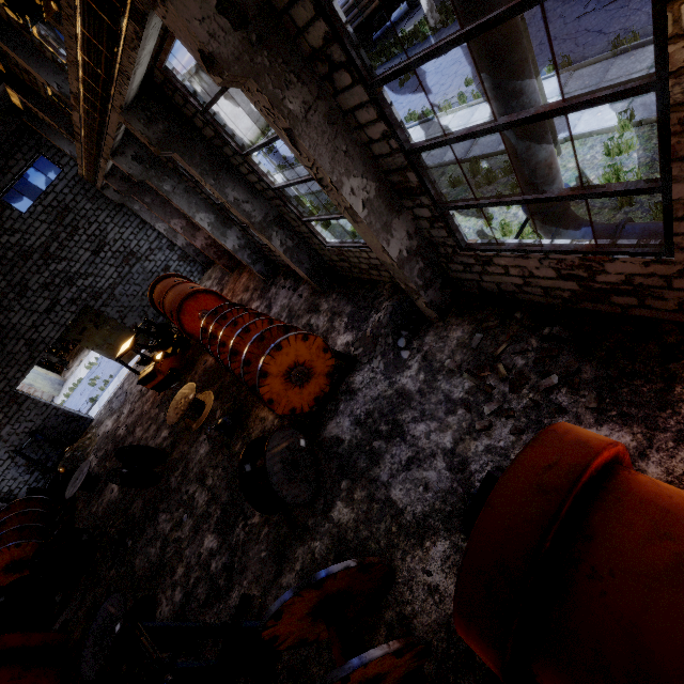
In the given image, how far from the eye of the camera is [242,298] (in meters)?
15.4

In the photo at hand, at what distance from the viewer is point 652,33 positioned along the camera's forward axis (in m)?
8.66

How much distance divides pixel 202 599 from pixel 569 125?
567 inches

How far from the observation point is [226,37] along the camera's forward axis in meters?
3.86

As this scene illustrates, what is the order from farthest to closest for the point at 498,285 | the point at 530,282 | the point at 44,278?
the point at 44,278 → the point at 498,285 → the point at 530,282

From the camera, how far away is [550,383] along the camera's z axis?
209 inches

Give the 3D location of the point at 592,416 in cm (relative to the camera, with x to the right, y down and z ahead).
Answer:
(354, 105, 483)

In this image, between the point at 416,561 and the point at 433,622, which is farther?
the point at 416,561

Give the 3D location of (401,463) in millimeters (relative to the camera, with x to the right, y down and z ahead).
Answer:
(1091, 2231, 6289)

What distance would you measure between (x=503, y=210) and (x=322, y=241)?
4749mm

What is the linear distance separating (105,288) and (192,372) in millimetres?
8881

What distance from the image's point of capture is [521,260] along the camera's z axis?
546 cm

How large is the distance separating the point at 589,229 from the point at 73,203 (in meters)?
21.5

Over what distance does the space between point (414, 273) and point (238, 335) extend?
4554mm

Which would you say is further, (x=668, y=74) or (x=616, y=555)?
(x=668, y=74)

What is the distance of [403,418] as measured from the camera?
6.77 m

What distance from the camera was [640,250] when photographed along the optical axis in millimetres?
4156

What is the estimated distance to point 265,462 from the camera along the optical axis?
6320 mm

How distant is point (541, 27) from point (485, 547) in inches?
678

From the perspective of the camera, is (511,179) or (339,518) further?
(511,179)

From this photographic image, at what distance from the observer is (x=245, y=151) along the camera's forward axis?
7.66m

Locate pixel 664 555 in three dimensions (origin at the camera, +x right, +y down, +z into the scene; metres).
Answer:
(2.20, 1.45, 2.33)

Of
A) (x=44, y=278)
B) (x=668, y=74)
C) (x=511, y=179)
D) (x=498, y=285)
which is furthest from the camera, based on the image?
(x=44, y=278)
